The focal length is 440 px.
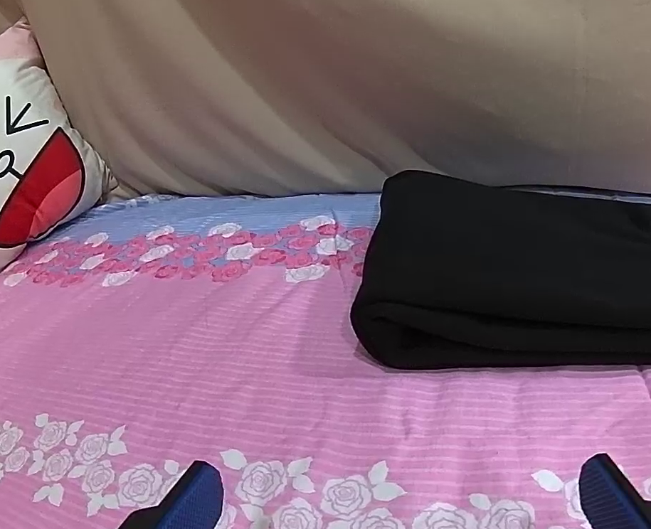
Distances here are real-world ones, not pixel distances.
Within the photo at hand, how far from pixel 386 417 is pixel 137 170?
545 millimetres

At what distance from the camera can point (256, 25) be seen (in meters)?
0.403

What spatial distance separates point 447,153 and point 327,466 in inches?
14.17

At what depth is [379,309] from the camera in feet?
0.725

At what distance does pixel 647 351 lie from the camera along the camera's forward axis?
0.197m

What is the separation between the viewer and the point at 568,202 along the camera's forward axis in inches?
12.66

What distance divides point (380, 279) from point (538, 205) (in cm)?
16.9

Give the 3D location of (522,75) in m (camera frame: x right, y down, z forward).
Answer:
(0.171, -0.181, 0.348)

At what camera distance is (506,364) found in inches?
8.74

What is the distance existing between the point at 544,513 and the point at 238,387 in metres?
0.174

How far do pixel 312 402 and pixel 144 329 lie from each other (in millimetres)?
164

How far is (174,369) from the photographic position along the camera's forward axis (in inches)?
10.37

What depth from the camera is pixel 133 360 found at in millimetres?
279

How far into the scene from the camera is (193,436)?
0.209 meters

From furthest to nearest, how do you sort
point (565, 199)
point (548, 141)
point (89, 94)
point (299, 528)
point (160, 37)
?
point (89, 94) → point (160, 37) → point (548, 141) → point (565, 199) → point (299, 528)

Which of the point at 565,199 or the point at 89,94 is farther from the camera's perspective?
the point at 89,94

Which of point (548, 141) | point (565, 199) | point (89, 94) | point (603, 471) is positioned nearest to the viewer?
point (603, 471)

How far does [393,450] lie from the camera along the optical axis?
0.186 metres

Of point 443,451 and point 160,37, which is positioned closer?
point 443,451

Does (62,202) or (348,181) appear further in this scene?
(62,202)

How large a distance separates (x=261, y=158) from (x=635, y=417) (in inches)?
18.35

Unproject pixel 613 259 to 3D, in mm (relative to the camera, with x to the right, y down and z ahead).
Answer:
(183, -9, 237)

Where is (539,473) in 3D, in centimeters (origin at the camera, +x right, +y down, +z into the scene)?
(9.2, 9.0, 15.8)
